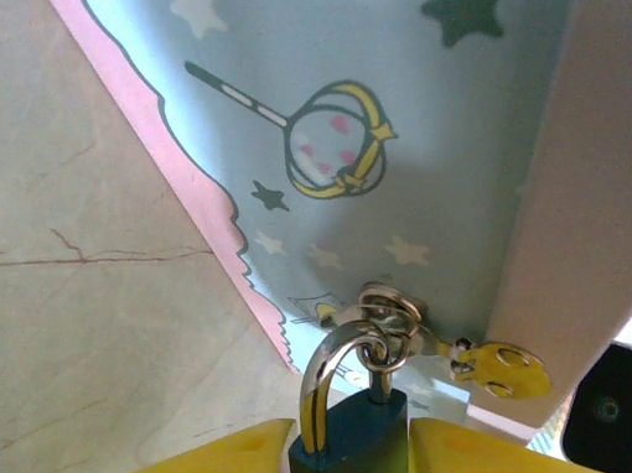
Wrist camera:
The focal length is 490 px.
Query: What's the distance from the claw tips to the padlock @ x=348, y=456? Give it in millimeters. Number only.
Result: 18
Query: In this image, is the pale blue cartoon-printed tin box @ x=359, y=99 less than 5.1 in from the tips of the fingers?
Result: yes
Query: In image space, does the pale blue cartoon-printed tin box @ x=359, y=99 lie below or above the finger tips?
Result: above
